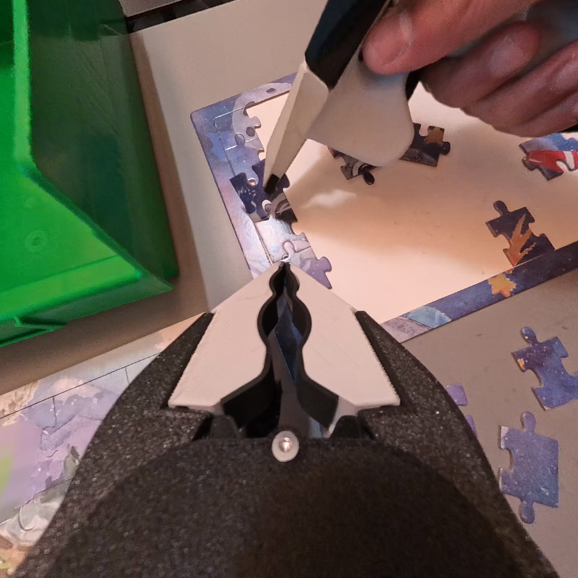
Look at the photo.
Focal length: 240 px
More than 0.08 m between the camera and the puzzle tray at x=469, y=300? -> Yes.
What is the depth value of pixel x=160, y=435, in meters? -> 0.057 m.
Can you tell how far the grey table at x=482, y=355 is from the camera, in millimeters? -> 138 mm.
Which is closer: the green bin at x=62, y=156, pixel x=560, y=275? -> The green bin at x=62, y=156.
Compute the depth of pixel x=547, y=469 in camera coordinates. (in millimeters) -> 124 mm.
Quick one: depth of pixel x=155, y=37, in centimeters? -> 21.1 cm.
